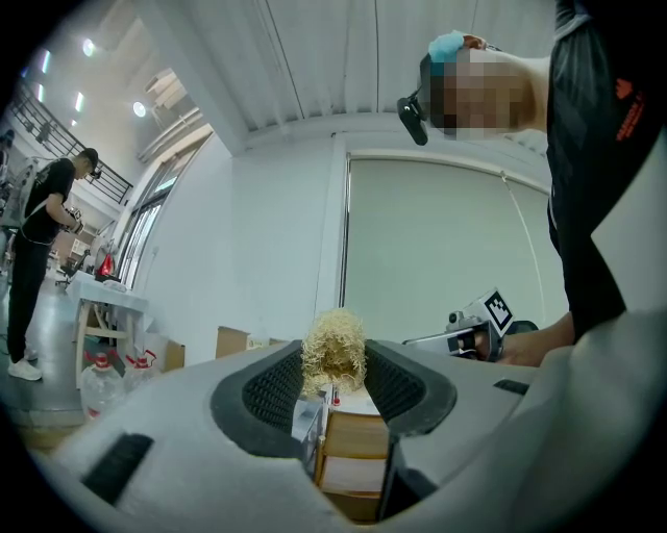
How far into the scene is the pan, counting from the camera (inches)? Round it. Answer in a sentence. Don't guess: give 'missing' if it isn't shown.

missing

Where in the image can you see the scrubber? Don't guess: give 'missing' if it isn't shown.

(334, 351)

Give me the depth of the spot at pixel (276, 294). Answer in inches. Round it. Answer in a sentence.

The spot at pixel (276, 294) sits about 34 inches away.

